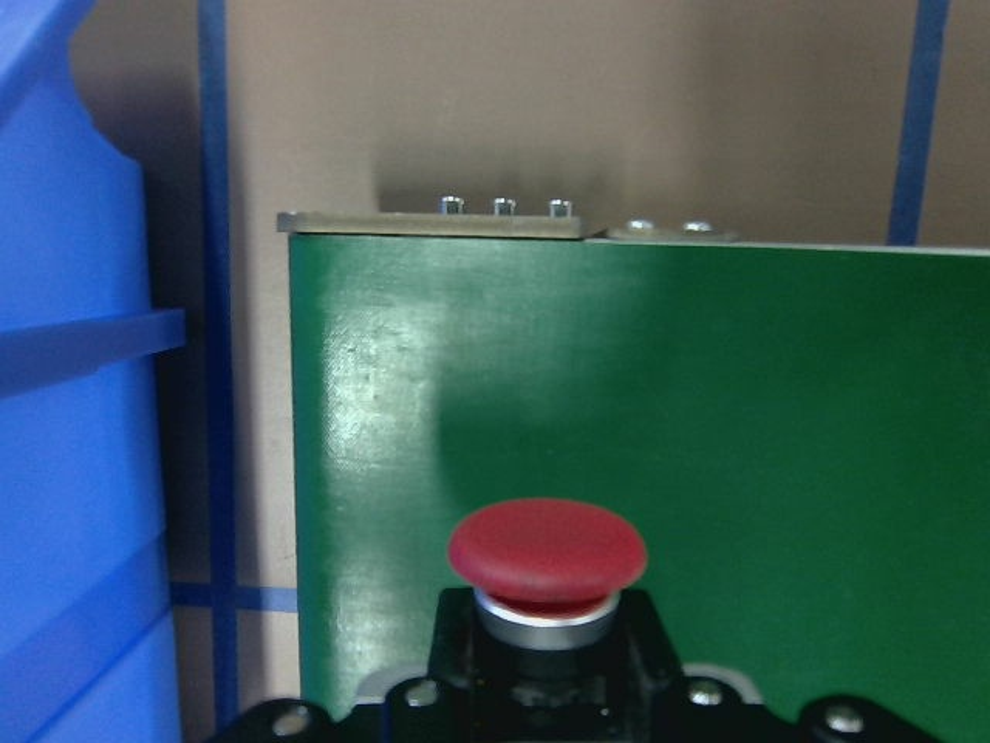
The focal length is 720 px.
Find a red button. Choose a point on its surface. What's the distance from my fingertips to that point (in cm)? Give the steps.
Where the fingertips would meet: pixel (554, 631), depth ≈ 16.0 cm
Red button: pixel (548, 556), depth ≈ 13.2 cm
Forward = object depth - fingertip depth = 13.2 - 16.0 = -2.8 cm
Right of the fingertips ≈ -0.3 cm
Down from the fingertips ≈ -2.4 cm
Total distance = √(forward² + right² + down²) = √((-2.8)² + (-0.3)² + (-2.4)²) = 3.7 cm
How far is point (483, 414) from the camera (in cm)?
19.6
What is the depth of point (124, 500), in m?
0.24
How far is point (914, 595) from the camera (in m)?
0.20
